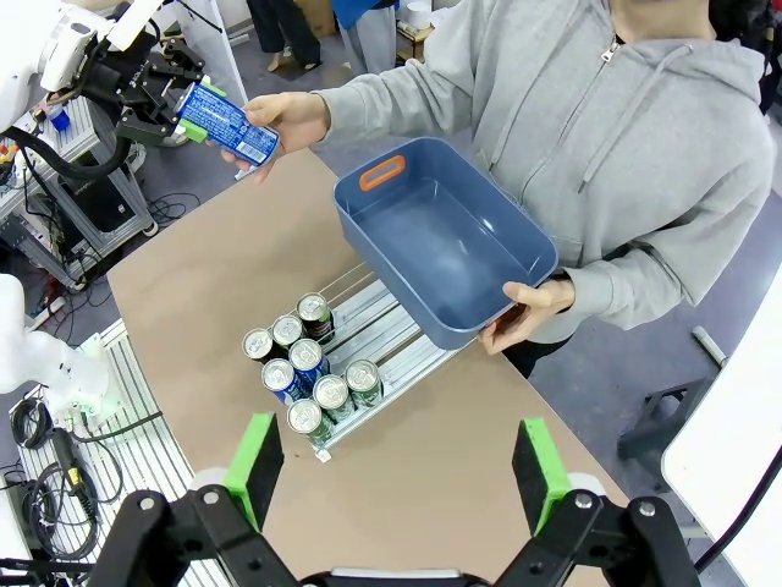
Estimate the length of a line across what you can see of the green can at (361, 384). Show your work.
Real size ≈ 4.5 cm
Edges: (350, 388), (379, 378)
Size in pixels = √((379 - 350)² + (388 - 378)²) = 31 px
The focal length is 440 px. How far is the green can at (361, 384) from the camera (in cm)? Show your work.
Distance = focal length · real size / size in pixels = 440 · 4.5 / 31 = 63.9 cm
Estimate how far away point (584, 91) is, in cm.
46.6
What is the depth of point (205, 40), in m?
1.737
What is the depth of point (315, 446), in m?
0.723
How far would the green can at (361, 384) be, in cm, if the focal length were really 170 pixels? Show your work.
Distance = focal length · real size / size in pixels = 170 · 4.5 / 31 = 24.7 cm
